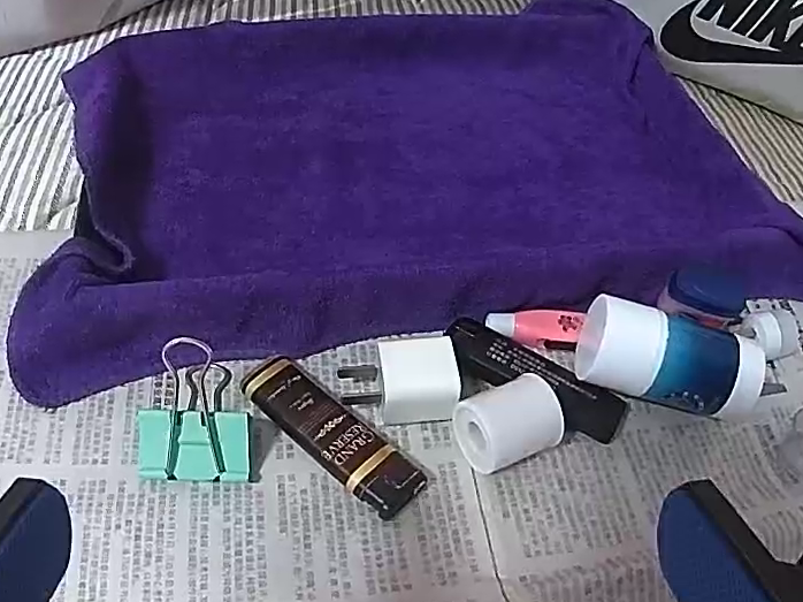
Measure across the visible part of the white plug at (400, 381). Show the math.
Physical span ~ 3.2 cm
Edges: (397, 339), (403, 423)
Apparent span = sqrt((403 - 397)**2 + (423 - 339)**2) = 84 px
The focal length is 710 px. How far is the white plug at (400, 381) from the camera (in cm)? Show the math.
Distance from the camera = focal length * physical span / apparent span = 710 * 3.2 / 84 = 27.0 cm
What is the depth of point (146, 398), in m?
0.272
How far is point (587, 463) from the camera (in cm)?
25.9
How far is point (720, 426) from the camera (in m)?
0.273
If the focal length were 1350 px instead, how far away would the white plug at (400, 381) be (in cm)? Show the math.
Distance from the camera = focal length * physical span / apparent span = 1350 * 3.2 / 84 = 51.4 cm
